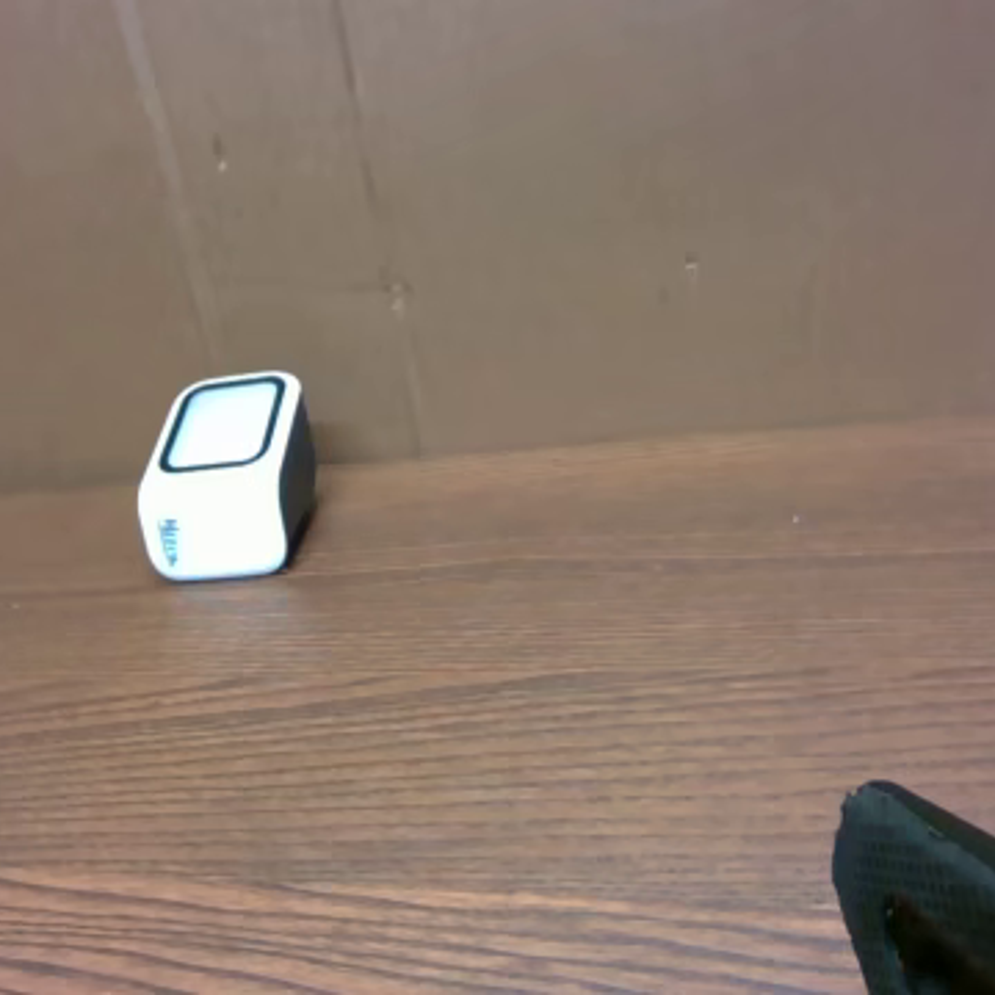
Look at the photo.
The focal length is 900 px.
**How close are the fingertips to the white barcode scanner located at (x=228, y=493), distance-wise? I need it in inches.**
17.2

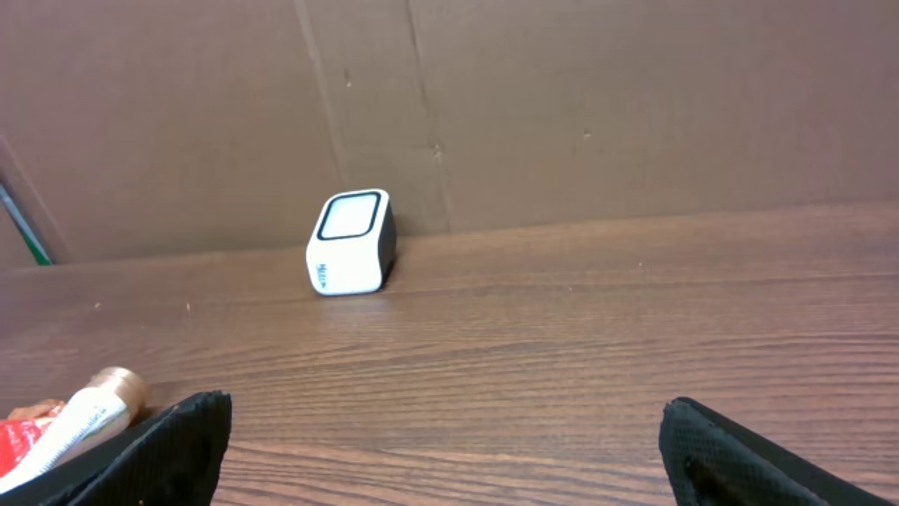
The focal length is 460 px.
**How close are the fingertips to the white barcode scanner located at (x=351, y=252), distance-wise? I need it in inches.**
17.2

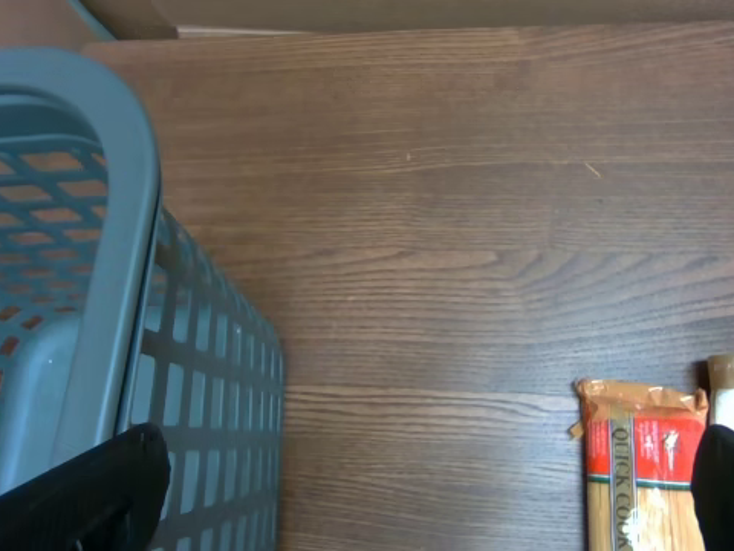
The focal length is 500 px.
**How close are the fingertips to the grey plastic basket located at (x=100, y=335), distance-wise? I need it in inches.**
4.3

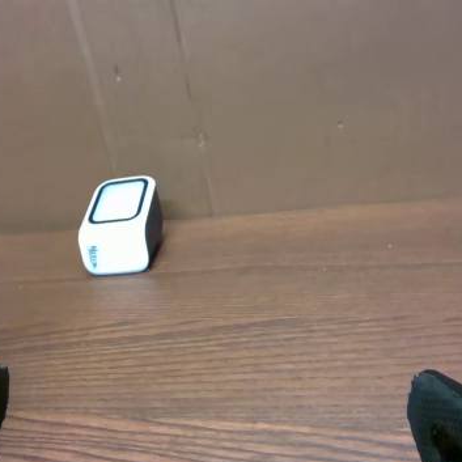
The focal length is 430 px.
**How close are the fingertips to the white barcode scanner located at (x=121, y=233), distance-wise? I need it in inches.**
17.2

